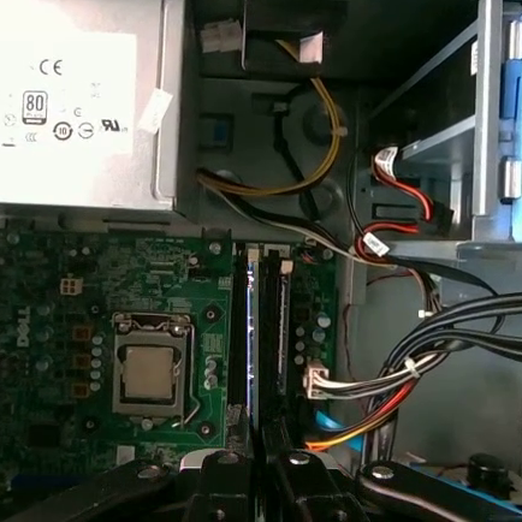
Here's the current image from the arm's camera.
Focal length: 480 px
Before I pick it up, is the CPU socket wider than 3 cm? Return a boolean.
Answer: True
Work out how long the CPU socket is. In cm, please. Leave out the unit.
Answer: 6.6
